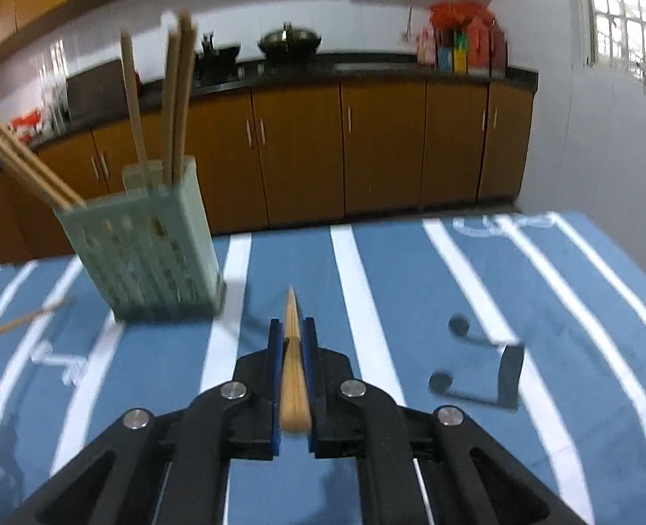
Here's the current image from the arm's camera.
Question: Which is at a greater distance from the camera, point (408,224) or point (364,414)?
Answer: Point (408,224).

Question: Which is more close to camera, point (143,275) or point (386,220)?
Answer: Point (143,275).

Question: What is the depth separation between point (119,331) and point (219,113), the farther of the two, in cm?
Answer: 88.0 centimetres.

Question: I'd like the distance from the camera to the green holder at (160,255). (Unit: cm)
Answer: 24.2 centimetres.

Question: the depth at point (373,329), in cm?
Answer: 28.2 centimetres.

